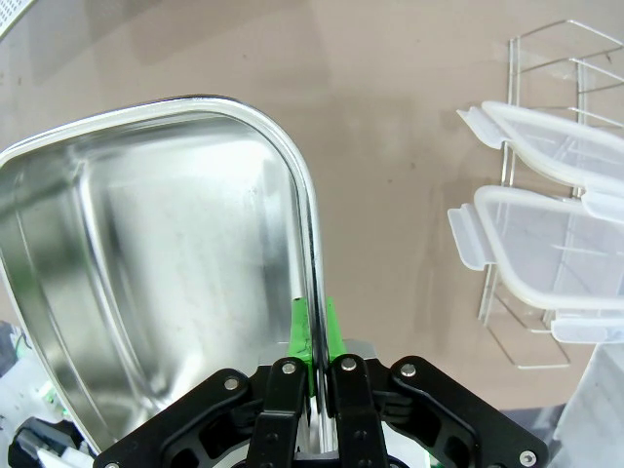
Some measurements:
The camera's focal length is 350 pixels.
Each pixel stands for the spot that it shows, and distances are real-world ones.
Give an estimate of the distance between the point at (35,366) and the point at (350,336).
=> The distance is about 73.3 centimeters.
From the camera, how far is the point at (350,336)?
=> Its depth is about 38.2 centimeters.
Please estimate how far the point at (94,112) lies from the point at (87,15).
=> ~13.3 centimeters
